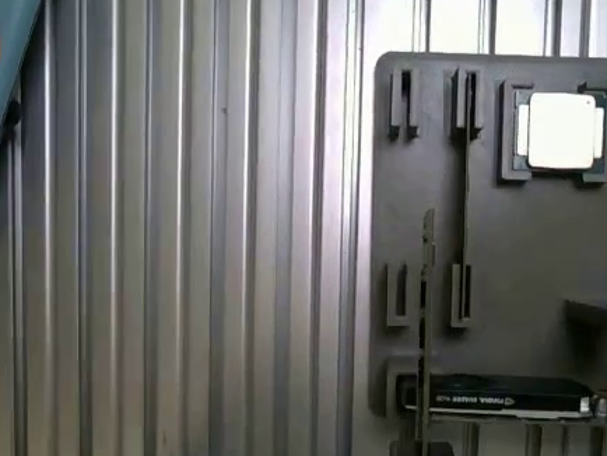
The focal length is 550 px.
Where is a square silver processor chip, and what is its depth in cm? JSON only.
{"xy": [561, 123], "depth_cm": 31.0}
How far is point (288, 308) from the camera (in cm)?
33.4
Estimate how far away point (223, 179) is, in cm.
33.1
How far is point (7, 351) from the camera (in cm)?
33.2
